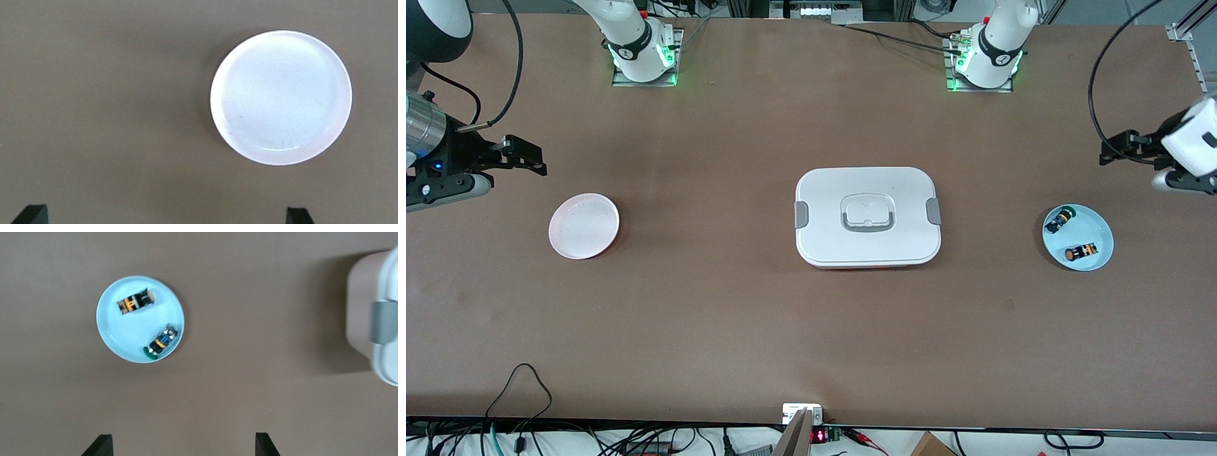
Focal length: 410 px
The empty plate seen at 280,96 is positioned to the gripper's right.
The approach depth from the fingertips to the empty plate seen at 280,96 is about 0.378 m.
